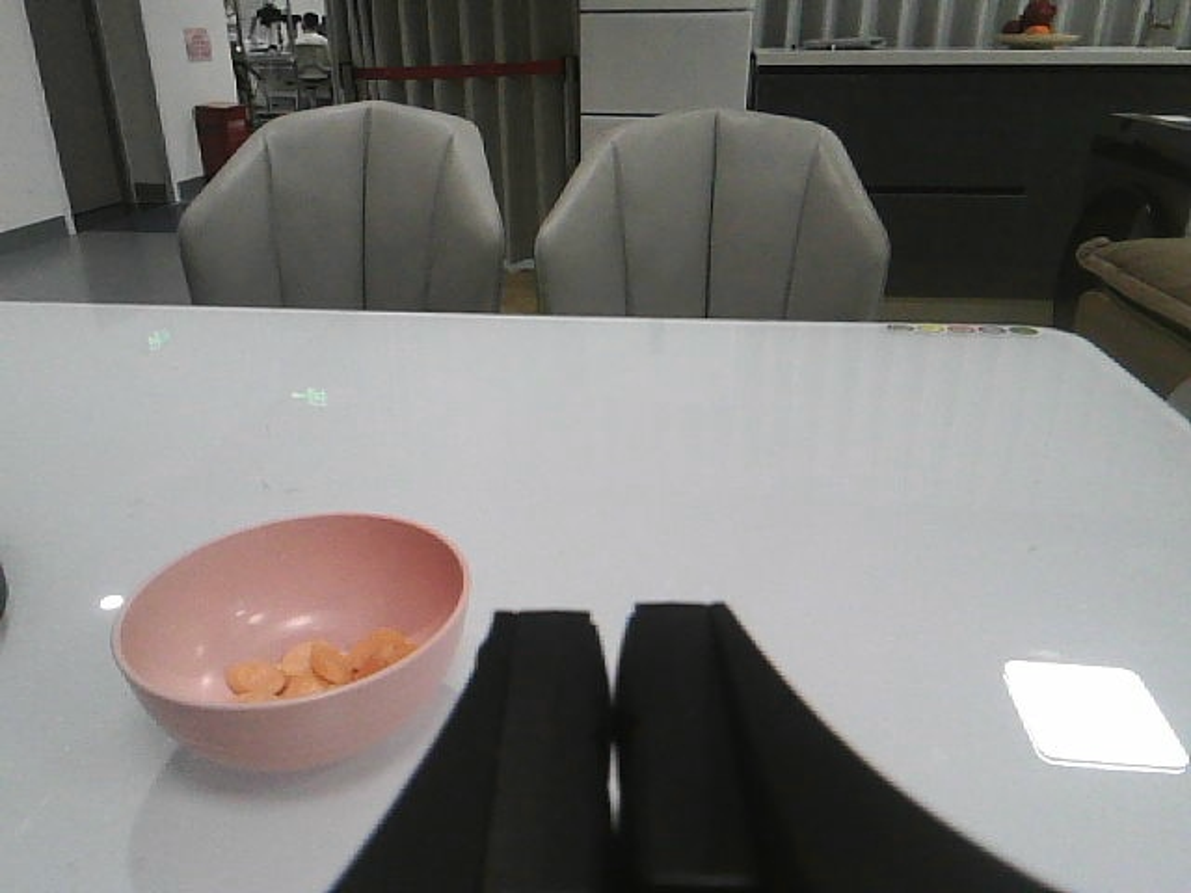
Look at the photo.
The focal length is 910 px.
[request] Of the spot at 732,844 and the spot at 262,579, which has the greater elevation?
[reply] It's the spot at 732,844.
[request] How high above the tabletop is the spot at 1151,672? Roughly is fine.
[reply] Its height is 0 centimetres.
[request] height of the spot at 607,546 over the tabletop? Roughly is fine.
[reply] It's 0 centimetres up.
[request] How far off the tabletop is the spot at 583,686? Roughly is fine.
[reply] It's 20 centimetres up.
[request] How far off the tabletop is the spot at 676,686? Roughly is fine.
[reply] Its height is 20 centimetres.
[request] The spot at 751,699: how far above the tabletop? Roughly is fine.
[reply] Its height is 20 centimetres.
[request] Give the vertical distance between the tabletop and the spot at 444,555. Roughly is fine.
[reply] Its height is 6 centimetres.
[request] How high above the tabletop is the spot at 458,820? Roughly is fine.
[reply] It's 20 centimetres up.
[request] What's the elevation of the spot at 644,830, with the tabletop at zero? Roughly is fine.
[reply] It's 20 centimetres up.
